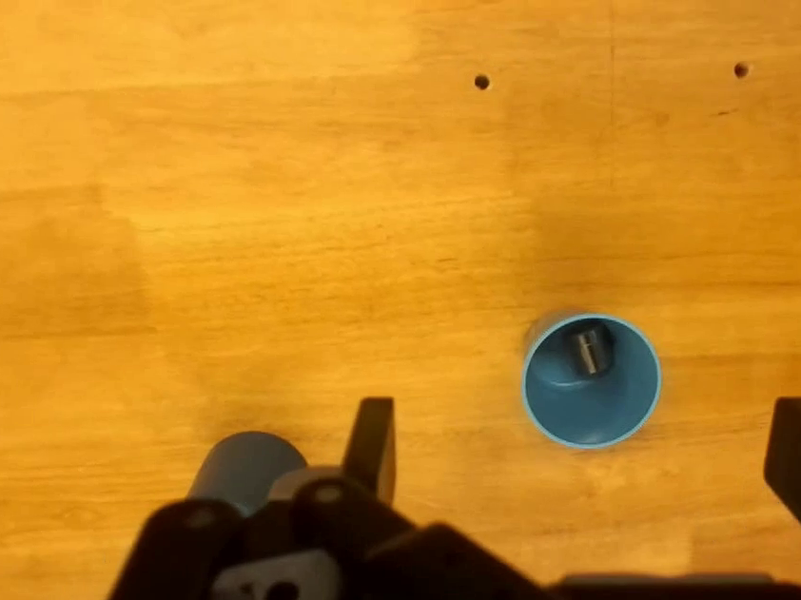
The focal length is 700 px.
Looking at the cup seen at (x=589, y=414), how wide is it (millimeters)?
90 mm
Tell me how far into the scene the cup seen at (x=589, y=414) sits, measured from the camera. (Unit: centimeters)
43.2 cm
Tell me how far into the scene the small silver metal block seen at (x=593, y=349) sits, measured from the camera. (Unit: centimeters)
44.9 cm
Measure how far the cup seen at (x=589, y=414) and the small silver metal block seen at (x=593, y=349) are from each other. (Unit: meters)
0.044 m
